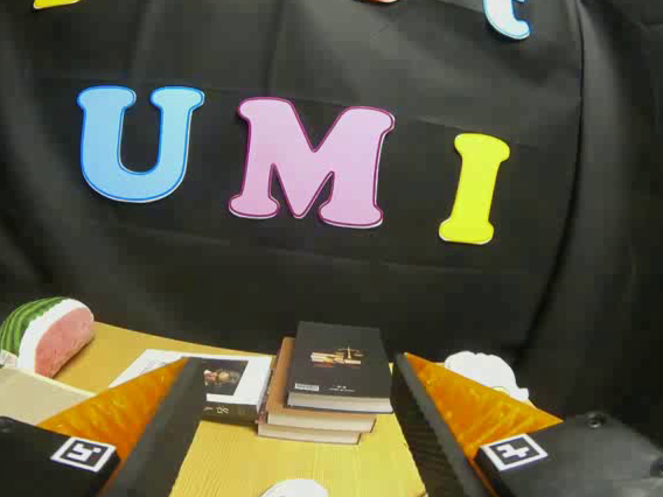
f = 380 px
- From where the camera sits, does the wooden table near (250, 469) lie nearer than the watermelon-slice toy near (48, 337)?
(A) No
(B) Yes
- B
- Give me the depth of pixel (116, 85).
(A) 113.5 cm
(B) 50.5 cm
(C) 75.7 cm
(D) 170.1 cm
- C
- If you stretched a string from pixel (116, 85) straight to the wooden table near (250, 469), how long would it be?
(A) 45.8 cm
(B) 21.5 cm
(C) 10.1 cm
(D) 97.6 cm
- D
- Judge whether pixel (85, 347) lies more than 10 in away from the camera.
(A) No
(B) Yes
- B
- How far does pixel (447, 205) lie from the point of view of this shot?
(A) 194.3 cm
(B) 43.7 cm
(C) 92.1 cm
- C
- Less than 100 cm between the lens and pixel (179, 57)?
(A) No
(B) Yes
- B
